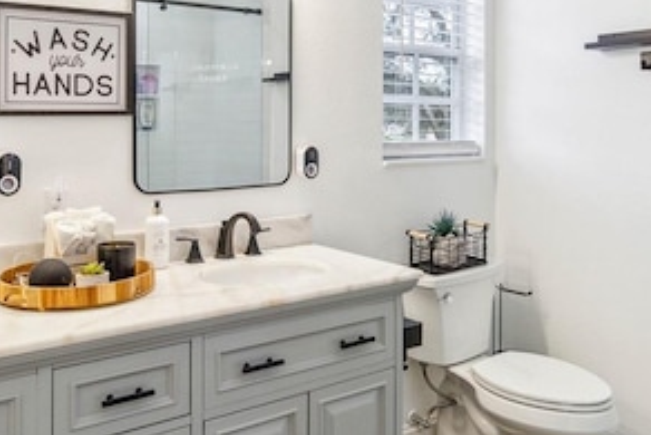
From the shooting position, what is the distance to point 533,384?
2.35 meters

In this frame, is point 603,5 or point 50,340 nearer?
point 50,340

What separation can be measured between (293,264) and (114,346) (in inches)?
31.0

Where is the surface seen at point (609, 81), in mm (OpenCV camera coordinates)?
(1129, -548, 2587)

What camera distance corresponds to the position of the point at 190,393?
1.58m

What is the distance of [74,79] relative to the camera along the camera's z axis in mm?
1863

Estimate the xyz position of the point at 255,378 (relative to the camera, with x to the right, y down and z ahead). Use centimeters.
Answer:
(-18, 40, 169)

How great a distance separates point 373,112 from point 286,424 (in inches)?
50.4

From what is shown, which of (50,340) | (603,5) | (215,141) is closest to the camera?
(50,340)

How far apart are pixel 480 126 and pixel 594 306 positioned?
90 cm

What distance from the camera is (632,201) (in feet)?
8.44

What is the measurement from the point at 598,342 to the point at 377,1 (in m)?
1.63

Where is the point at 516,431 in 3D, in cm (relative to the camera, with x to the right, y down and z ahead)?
(65, 72, 234)

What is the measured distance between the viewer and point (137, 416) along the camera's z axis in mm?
1508

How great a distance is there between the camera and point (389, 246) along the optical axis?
8.75 feet

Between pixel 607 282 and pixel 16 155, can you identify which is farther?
pixel 607 282

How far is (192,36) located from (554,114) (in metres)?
1.59

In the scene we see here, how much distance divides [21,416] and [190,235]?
0.85 m

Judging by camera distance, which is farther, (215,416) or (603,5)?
(603,5)

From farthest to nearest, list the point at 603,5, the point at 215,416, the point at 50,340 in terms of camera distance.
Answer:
the point at 603,5
the point at 215,416
the point at 50,340

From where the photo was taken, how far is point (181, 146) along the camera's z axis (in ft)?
6.87

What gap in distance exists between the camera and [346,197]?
2.53 metres

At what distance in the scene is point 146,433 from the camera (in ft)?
5.01
